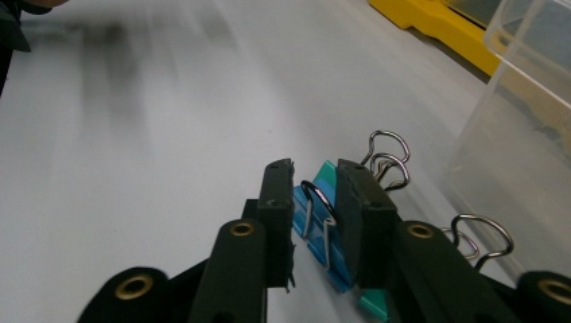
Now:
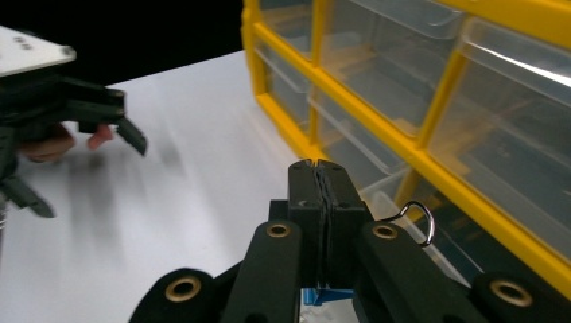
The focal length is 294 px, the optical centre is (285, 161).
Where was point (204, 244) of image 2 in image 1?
[269, 131]
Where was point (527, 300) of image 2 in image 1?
on the gripper
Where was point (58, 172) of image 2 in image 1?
[68, 43]
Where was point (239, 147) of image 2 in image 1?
[312, 17]
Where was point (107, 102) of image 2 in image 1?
out of view
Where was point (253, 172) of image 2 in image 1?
[337, 46]
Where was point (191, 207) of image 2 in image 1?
[248, 86]
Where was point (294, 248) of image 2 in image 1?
on the gripper
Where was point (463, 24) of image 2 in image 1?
out of view
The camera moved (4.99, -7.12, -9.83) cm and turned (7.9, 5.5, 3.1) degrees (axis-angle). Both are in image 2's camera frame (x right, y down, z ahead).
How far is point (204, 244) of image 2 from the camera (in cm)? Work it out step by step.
Same point in image 1: (269, 131)
Lens distortion: small
With the camera's turn undone = (269, 131) rotated by (-7.9, -5.5, -3.1) degrees = (240, 173)
Parallax in y = 173 - 244 = -71 px
Pixels from centre = 173 - 161 = 12 px
Depth = (focal length * move down - pixels from centre * move ahead) / parallax = (294 * (-7.12) - 12 * (-9.83)) / (-71) = (-2093.28 - (-117.96)) / (-71) = -1975.32 / (-71) = 27.8 cm
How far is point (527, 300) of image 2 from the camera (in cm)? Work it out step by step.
Same point in image 1: it moves with the camera, so can't triangulate
Depth by eye ≈ 5.3 cm
